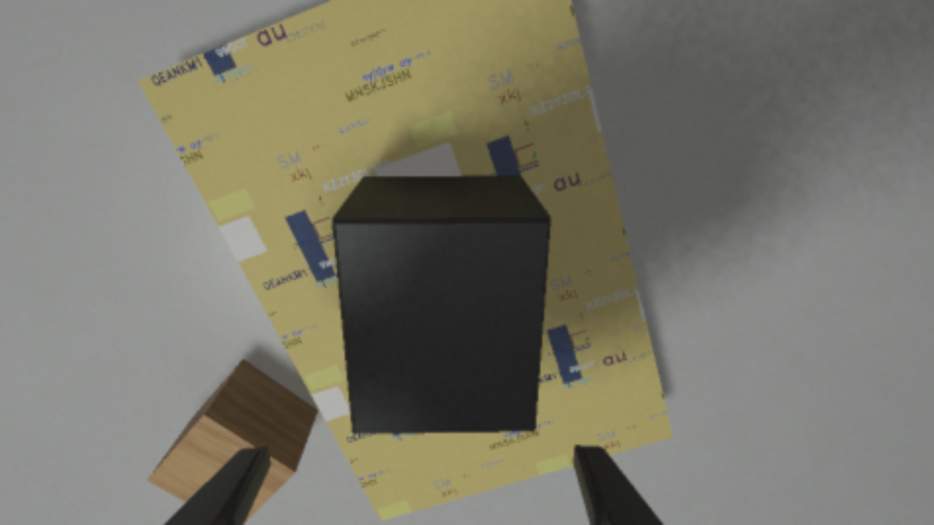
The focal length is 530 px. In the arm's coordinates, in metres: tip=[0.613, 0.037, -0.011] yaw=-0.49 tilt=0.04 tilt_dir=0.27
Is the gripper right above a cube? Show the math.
Cube: at (235, 426)
Going straight down, the gripper lands at: (422, 426)
Offset right in the image ≈ -0.066 m
Offset up in the image ≈ -0.029 m
Image right, in the arm's axes = (cos(yaw), sin(yaw)) = (cos(-0.49), sin(-0.49)) = (0.882, -0.471)
Image up, in the arm's axes = (-sin(yaw), cos(yaw)) = (0.471, 0.882)
Move = offset right * image right + offset up * image up = -0.066 * (0.882, -0.471) + (-0.029) * (0.471, 0.882) = (-0.072, 0.006) m
New position = tip + move = (0.613, 0.037) + (-0.072, 0.006) = (0.541, 0.043) m
Distance to move = sqrt((-0.072)^2 + 0.006^2) = 0.072 m
Lined up (within 0.02 m)? 0.072 >= 0.02, so no
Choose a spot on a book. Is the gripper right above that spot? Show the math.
Book: at (427, 106)
Going straight down, the gripper lands at: (422, 426)
Offset right in the image ≈ 0.002 m
Offset up in the image ≈ 0.073 m
Image right, in the arm's axes = (cos(yaw), sin(yaw)) = (cos(-0.49), sin(-0.49)) = (0.882, -0.471)
Image up, in the arm's axes = (-sin(yaw), cos(yaw)) = (0.471, 0.882)
Move = offset right * image right + offset up * image up = 0.002 * (0.882, -0.471) + 0.073 * (0.471, 0.882) = (0.036, 0.063) m
New position = tip + move = (0.613, 0.037) + (0.036, 0.063) = (0.649, 0.100) m
Distance to move = sqrt(0.036^2 + 0.063^2) = 0.073 m
Lined up (within 0.02 m)? 0.073 >= 0.02, so no
